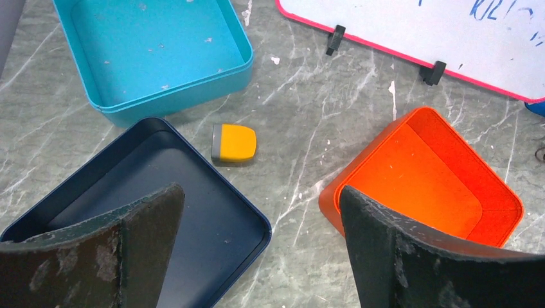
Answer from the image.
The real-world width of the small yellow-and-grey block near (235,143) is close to five centimetres.
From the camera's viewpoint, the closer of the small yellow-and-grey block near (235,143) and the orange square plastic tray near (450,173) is the small yellow-and-grey block.
